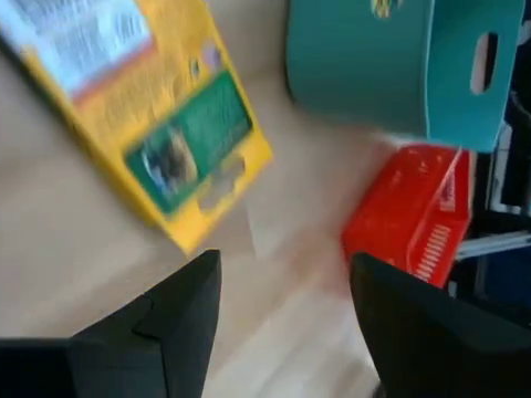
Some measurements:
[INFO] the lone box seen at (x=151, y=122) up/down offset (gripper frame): up: 4 cm
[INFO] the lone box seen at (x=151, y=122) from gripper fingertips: 7 cm
